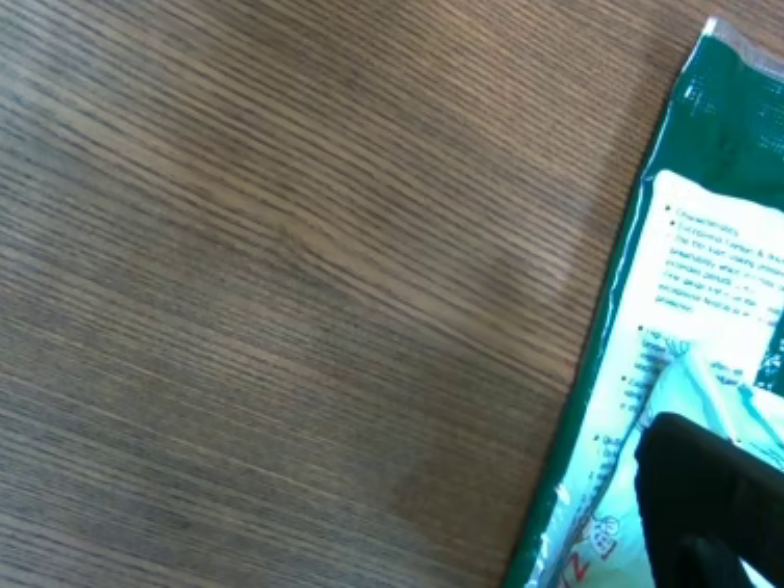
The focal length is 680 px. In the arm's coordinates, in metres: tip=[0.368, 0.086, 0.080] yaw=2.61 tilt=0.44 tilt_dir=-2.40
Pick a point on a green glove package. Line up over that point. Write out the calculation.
Green glove package: pixel (782, 262)
Spot straight below the gripper: (242, 323)
Error right in the picture ≈ 0.163 m
Error up in the picture ≈ 0.017 m
Picture right, in the arm's axes = (cos(yaw), sin(yaw)) = (cos(2.61), sin(2.61)) = (-0.862, 0.507)
Picture up, in the arm's axes = (-sin(yaw), cos(yaw)) = (-0.507, -0.862)
Move = error right × picture right + error up × picture up = 0.163 × (-0.862, 0.507) + 0.017 × (-0.507, -0.862) = (-0.149, 0.068) m
Goal = tip + move = (0.368, 0.086) + (-0.149, 0.068) = (0.219, 0.154) m
Distance to move = √((-0.149)² + 0.068²) = 0.164 m
Lined up before the move (within 0.02 m)? 0.164 ≥ 0.02, so no
